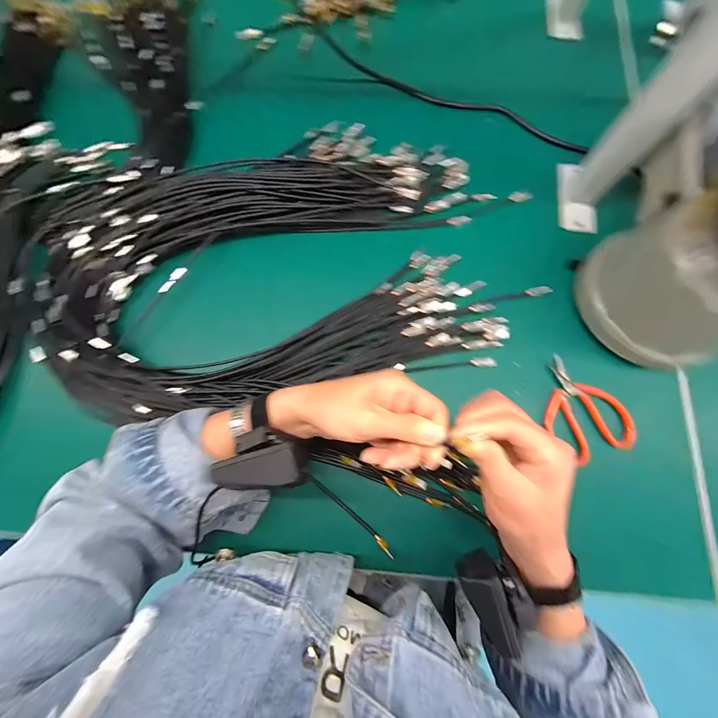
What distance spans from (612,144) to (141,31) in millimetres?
739

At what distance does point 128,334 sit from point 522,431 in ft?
1.393

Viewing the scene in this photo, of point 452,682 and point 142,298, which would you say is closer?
point 452,682

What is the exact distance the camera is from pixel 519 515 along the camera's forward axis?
0.682 ft

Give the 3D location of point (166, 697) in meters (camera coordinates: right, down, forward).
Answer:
(-0.097, 0.171, 0.156)

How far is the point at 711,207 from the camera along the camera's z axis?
255mm

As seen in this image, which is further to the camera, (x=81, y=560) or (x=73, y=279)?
(x=73, y=279)

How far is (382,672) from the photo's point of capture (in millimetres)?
205

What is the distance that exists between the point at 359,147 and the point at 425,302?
250 millimetres

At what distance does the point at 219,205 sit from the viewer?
40.0 cm

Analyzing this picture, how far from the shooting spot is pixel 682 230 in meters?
0.270

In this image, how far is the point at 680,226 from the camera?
273 mm

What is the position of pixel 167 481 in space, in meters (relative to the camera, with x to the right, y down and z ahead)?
(-0.156, 0.100, 0.250)

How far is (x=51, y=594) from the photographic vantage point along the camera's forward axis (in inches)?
7.13

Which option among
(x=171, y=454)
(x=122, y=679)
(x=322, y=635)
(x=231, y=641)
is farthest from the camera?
(x=171, y=454)

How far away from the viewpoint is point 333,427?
0.745 ft

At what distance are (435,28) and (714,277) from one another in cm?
60.0

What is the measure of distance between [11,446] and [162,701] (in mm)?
435

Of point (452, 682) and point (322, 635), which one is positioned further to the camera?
point (322, 635)

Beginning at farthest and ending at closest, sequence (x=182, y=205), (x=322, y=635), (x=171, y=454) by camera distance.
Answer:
(x=182, y=205) > (x=171, y=454) > (x=322, y=635)

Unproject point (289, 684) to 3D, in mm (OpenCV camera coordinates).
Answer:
(-43, 199, 188)

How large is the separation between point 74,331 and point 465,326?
438 millimetres

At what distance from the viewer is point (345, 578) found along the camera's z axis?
0.265 meters
